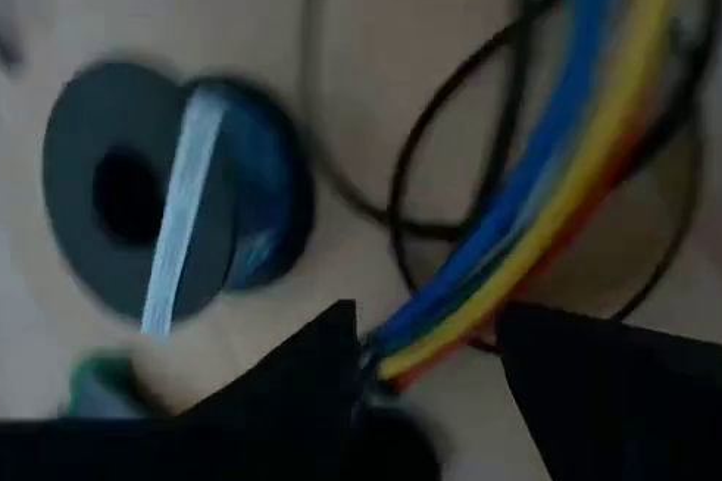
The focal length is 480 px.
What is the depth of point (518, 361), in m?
0.09
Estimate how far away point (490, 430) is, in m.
0.12
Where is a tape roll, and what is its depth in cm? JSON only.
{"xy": [113, 125], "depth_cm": 11.5}
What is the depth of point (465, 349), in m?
0.12
